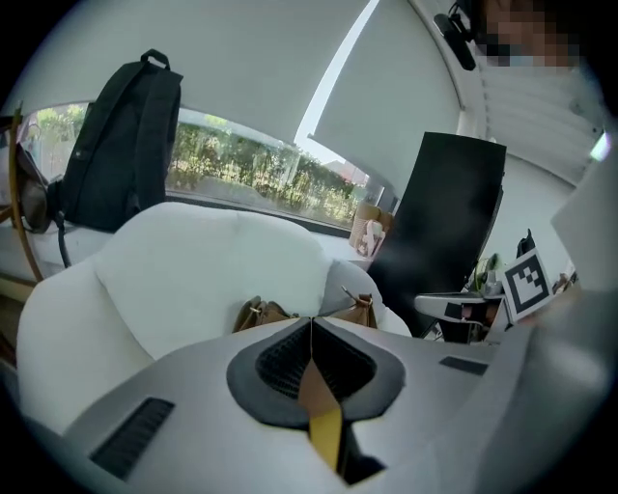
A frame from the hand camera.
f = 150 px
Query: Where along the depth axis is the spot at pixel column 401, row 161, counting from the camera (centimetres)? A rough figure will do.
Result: 79 cm
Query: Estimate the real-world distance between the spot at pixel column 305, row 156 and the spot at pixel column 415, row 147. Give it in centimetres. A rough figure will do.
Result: 84 cm
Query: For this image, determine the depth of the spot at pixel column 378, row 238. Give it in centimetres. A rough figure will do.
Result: 69 cm
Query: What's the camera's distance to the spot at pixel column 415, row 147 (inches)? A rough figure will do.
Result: 31 in
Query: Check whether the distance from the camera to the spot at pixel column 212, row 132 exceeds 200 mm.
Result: yes
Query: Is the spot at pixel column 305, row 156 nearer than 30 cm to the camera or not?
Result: no
